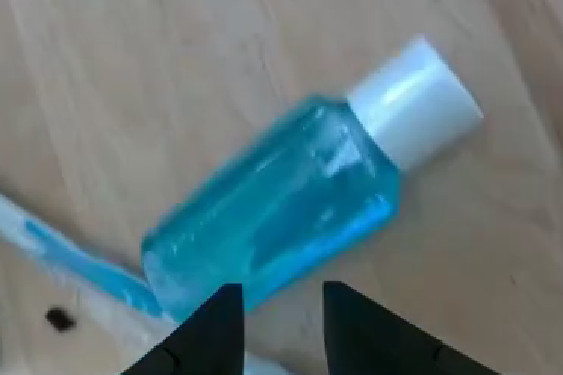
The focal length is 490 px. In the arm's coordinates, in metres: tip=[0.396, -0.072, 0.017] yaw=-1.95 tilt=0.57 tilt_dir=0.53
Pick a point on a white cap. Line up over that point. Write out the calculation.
White cap: at (416, 111)
Where the gripper would land: (303, 288)
Error right in the picture ≈ 0.028 m
Error up in the picture ≈ 0.041 m
Picture right, in the arm's axes = (cos(yaw), sin(yaw)) = (cos(-1.95), sin(-1.95)) = (-0.370, -0.929)
Picture up, in the arm's axes = (-sin(yaw), cos(yaw)) = (0.929, -0.370)
Move = error right * picture right + error up * picture up = 0.028 * (-0.370, -0.929) + 0.041 * (0.929, -0.370) = (0.028, -0.041) m
Goal = tip + move = (0.396, -0.072) + (0.028, -0.041) = (0.424, -0.113) m
Length of the move = sqrt(0.028^2 + (-0.041)^2) = 0.050 m
Lined up to begin with (within 0.02 m)? 0.050 >= 0.02, so no
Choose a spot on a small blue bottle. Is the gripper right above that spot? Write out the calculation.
Small blue bottle: at (301, 195)
Where the gripper would land: (303, 288)
Error right in the picture ≈ 0.002 m
Error up in the picture ≈ 0.023 m
Picture right, in the arm's axes = (cos(yaw), sin(yaw)) = (cos(-1.95), sin(-1.95)) = (-0.370, -0.929)
Picture up, in the arm's axes = (-sin(yaw), cos(yaw)) = (0.929, -0.370)
Move = error right * picture right + error up * picture up = 0.002 * (-0.370, -0.929) + 0.023 * (0.929, -0.370) = (0.021, -0.010) m
Goal = tip + move = (0.396, -0.072) + (0.021, -0.010) = (0.417, -0.082) m
Length of the move = sqrt(0.021^2 + (-0.010)^2) = 0.023 m
Lined up (within 0.02 m)? 0.023 >= 0.02, so no
